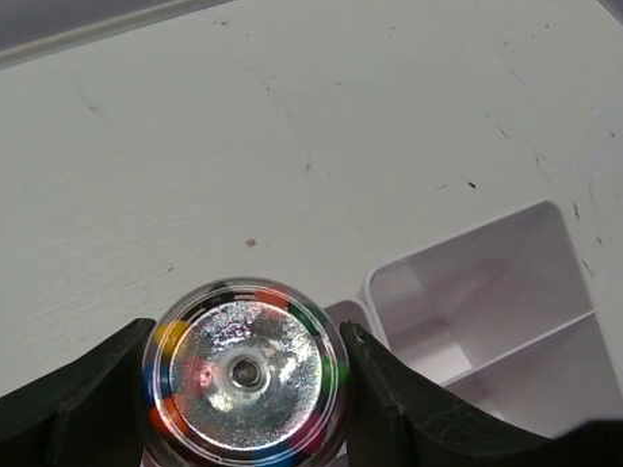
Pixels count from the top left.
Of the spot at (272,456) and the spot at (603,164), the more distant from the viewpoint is the spot at (603,164).
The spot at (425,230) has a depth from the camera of 37.4 cm.
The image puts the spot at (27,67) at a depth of 40.0 cm.
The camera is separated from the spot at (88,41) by 42.1 cm.
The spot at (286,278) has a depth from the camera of 34.3 cm.
